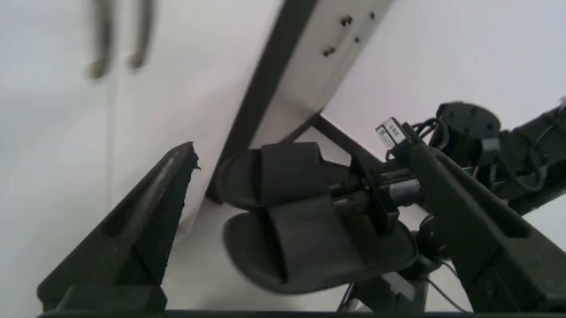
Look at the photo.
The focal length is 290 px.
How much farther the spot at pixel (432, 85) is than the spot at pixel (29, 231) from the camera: 37.1in.
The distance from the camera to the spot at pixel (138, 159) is 15.4in.
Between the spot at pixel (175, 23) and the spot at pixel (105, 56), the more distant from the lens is the spot at pixel (175, 23).
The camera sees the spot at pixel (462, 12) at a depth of 42.6in.
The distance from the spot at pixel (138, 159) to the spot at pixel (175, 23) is 7.2in.
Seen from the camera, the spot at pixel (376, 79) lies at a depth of 52.4in.
